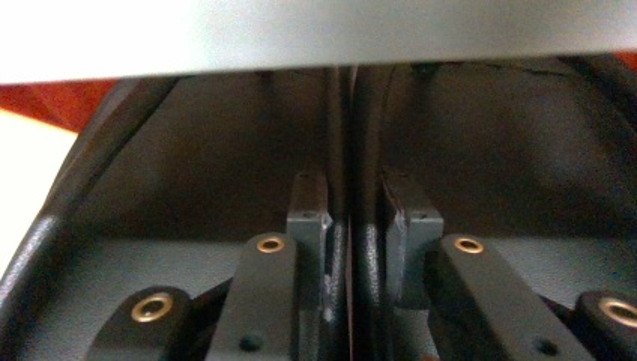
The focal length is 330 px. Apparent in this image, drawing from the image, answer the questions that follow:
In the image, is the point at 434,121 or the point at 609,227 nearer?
the point at 609,227

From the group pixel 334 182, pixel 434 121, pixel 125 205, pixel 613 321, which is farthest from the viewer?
pixel 434 121

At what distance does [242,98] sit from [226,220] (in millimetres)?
81

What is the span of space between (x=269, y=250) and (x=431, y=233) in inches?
1.47

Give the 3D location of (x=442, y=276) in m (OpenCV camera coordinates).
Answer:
(0.026, 0.020, 0.069)

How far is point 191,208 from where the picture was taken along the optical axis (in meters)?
0.159

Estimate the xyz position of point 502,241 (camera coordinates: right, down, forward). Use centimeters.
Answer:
(7.8, 2.6, 13.8)

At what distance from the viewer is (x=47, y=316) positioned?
11.5 cm

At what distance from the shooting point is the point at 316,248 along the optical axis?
0.254 feet

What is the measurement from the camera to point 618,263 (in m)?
0.127

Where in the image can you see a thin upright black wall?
(346,218)

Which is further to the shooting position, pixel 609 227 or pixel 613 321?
pixel 609 227

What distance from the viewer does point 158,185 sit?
0.545 feet

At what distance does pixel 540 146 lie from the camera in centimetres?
17.4

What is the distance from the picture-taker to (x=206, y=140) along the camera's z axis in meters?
0.181

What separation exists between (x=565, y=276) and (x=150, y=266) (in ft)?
0.536

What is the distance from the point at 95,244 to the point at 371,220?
0.125 m

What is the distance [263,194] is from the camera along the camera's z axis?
163mm
